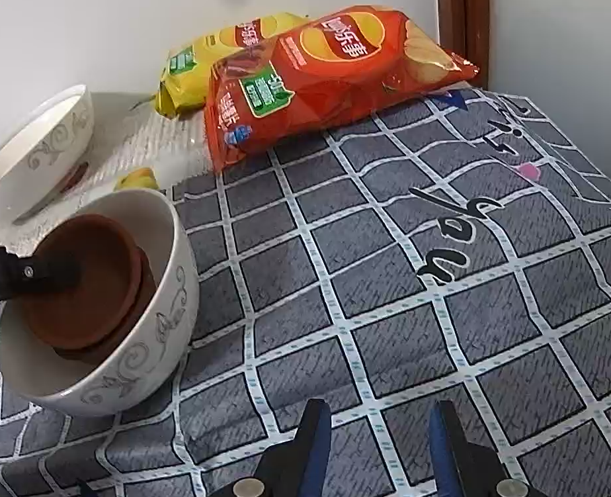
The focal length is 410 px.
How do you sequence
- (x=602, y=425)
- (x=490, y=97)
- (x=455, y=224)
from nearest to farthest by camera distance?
(x=602, y=425)
(x=455, y=224)
(x=490, y=97)

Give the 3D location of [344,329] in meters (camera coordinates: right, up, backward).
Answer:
(0.016, -0.034, -0.169)

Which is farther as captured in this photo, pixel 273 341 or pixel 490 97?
pixel 490 97

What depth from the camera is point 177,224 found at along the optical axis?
0.587 feet

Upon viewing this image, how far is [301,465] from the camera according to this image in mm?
80

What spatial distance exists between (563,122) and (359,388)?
1.249 ft

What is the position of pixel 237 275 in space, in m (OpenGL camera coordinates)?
(-0.038, -0.014, -0.224)

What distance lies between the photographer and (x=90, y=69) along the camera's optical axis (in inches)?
17.22

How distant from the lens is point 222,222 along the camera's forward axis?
0.26 metres

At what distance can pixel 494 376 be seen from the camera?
5.92 inches

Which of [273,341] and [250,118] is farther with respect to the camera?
[250,118]

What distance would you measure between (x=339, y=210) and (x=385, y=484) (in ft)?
0.49

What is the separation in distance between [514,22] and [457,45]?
4.16 inches

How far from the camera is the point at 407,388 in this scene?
0.519 feet

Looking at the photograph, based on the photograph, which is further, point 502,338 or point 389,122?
point 389,122

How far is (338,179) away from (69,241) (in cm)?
16.7

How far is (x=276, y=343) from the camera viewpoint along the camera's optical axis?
0.17m

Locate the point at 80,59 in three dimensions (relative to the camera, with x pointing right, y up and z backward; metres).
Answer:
(-0.296, 0.248, -0.424)

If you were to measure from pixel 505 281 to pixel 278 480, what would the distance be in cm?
13.9

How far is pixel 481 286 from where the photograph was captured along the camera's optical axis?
16.8 centimetres

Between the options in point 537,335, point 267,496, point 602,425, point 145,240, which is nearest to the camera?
point 267,496

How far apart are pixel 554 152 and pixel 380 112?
0.14 metres

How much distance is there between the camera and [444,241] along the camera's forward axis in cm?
18.7
